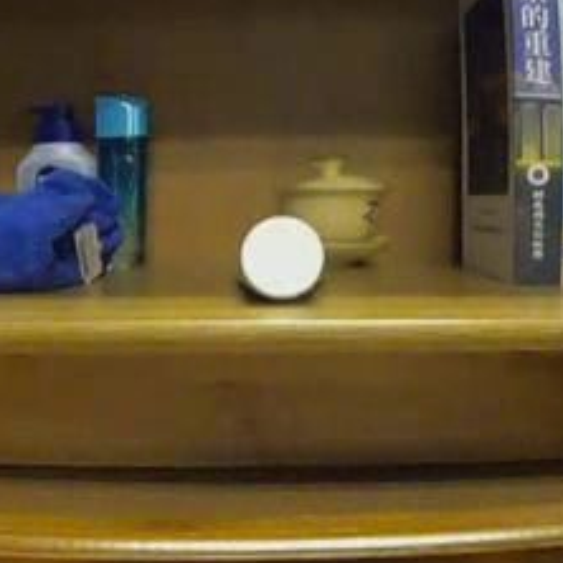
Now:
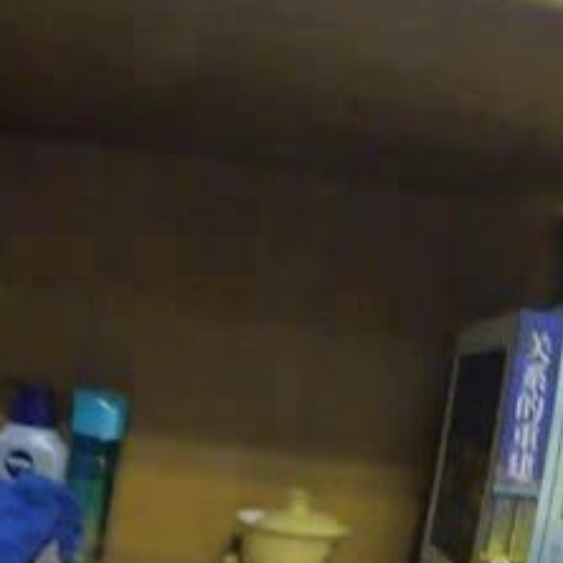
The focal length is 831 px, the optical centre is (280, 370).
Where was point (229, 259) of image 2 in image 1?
out of view
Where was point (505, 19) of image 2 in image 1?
out of view
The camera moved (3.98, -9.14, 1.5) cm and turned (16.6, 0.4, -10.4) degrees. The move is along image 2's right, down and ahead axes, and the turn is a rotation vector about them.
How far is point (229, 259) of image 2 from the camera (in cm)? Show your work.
Same point in image 1: out of view, so can't triangulate
Depth by eye ≈ 73.1 cm
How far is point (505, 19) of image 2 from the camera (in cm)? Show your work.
Same point in image 1: out of view, so can't triangulate
Depth by eye ≈ 36.8 cm
